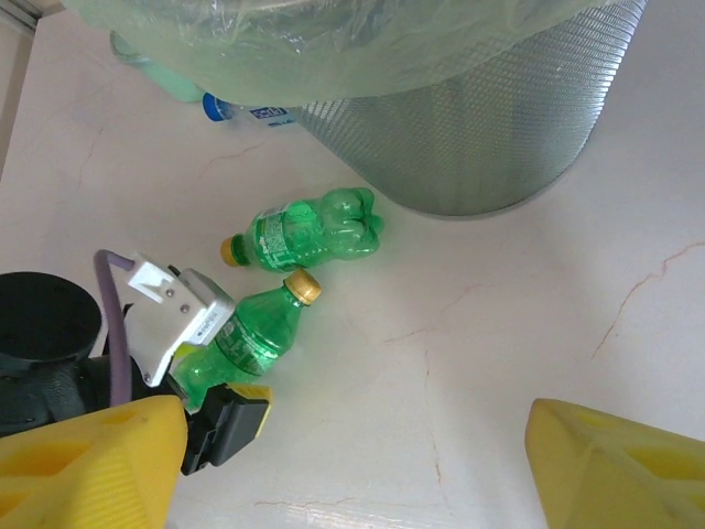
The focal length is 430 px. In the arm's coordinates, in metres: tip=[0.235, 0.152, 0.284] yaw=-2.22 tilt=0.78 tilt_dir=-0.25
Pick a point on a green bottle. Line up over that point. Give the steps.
Green bottle: pixel (302, 234)
Where the gripper would land: (480, 384)
Offset right in the picture ≈ -0.130 m
Offset up in the picture ≈ 0.121 m
Picture right, in the arm's axes = (cos(yaw), sin(yaw)) = (cos(-2.22), sin(-2.22)) = (-0.605, -0.797)
Picture up, in the arm's axes = (-sin(yaw), cos(yaw)) = (0.797, -0.605)
Move = offset right × picture right + offset up × picture up = -0.130 × (-0.605, -0.797) + 0.121 × (0.797, -0.605) = (0.175, 0.030) m
Goal = tip + move = (0.235, 0.152) + (0.175, 0.030) = (0.410, 0.182) m
Length of the move = √(0.175² + 0.030²) = 0.178 m
Already lined up (within 0.02 m)? 0.178 ≥ 0.02, so no
